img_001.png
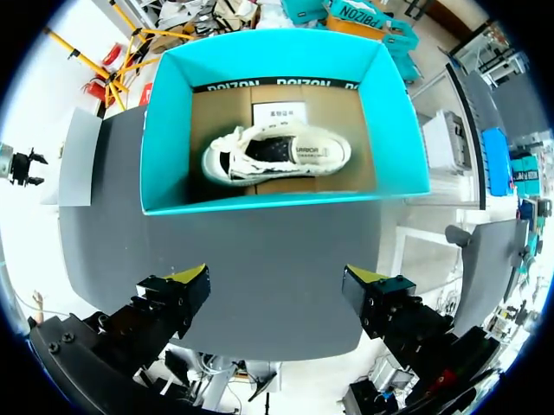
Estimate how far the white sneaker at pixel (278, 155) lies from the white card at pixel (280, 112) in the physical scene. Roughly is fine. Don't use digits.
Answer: Fourteen centimetres.
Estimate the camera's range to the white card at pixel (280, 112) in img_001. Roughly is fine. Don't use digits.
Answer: Thirty-four centimetres.
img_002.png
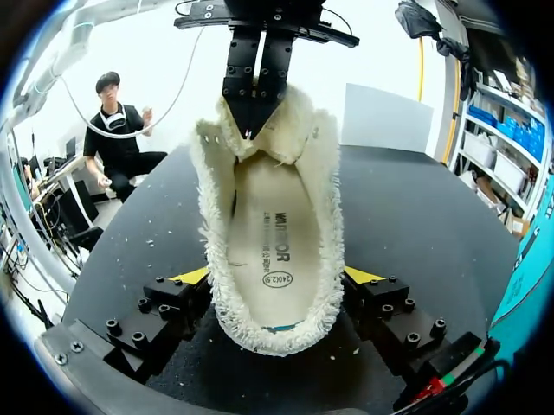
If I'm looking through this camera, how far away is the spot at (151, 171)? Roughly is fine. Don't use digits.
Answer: Twenty-nine centimetres.
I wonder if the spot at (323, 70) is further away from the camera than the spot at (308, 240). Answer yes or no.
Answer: Yes.
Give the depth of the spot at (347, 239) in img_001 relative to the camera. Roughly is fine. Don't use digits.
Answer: Thirty-five centimetres.
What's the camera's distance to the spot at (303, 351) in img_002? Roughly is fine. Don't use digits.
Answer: Eight centimetres.
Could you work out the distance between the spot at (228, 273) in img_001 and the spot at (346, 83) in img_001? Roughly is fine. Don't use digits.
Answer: Forty-nine centimetres.
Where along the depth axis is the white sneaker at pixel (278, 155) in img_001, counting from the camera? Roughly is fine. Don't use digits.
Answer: Twenty-seven centimetres.
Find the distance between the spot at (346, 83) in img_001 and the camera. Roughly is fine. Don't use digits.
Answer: Thirty-two centimetres.
